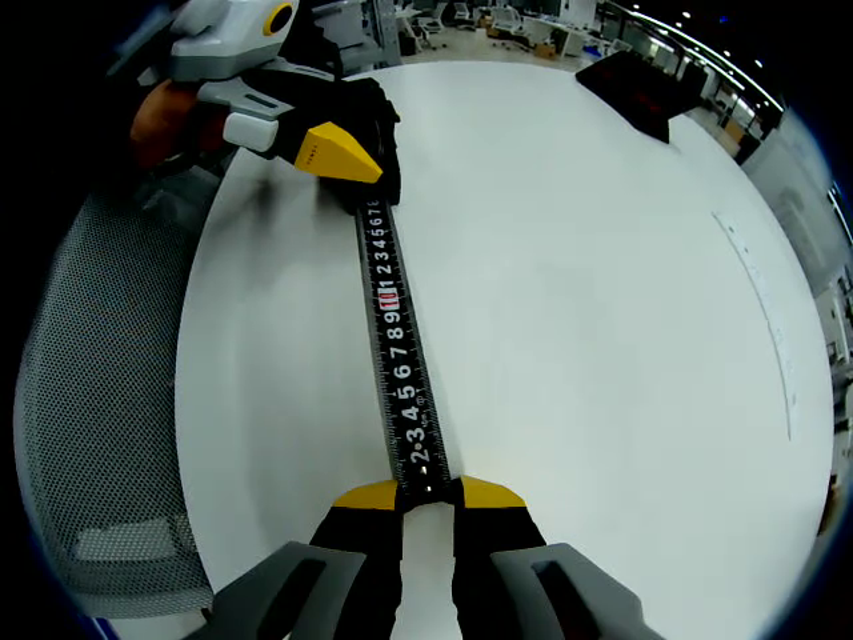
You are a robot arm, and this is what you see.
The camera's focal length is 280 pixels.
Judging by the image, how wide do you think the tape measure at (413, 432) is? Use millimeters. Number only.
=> 21
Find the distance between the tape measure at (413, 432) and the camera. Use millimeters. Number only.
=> 113
